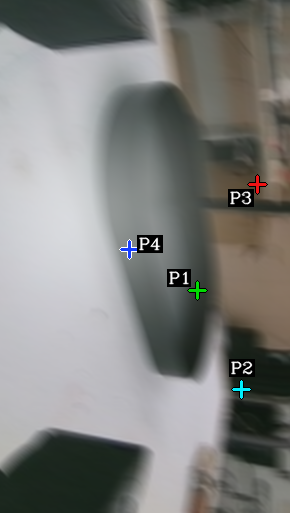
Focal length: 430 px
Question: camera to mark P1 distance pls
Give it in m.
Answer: 0.517 meters

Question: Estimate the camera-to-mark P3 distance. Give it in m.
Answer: 2.445 meters

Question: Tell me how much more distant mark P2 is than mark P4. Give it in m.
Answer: 1.292 meters

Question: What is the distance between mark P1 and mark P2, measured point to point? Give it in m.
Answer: 1.207 meters

